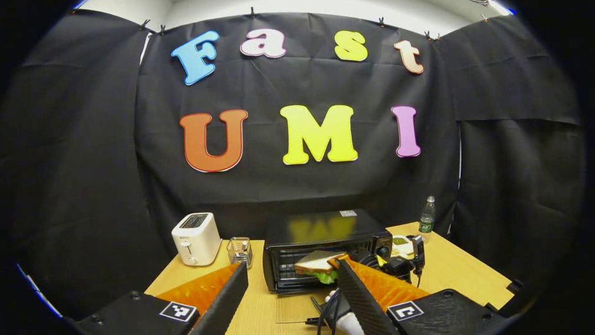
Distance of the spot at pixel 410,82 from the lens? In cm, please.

about 82.2cm

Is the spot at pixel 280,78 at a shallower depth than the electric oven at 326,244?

nope

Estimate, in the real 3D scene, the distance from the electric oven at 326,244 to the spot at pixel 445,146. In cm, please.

about 86.9cm

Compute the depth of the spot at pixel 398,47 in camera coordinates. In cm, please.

about 78.7cm

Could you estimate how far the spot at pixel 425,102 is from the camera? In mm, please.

about 817mm

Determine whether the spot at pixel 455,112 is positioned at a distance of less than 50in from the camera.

yep

